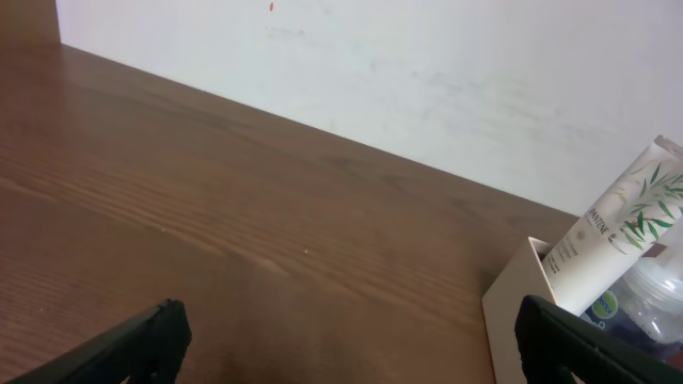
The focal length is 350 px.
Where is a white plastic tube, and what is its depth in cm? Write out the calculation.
Position in the image: (636, 209)
Endpoints: (595, 203), (646, 250)
Size in pixels = sqrt((646 - 595)**2 + (250 - 203)**2) = 69 px
Physical size ~ 5.0 cm
Distance = focal length * physical size / size in pixels = 350 * 5.0 / 69 = 25.4 cm
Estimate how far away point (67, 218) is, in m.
0.299
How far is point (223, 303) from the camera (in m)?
0.276
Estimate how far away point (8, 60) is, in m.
0.495
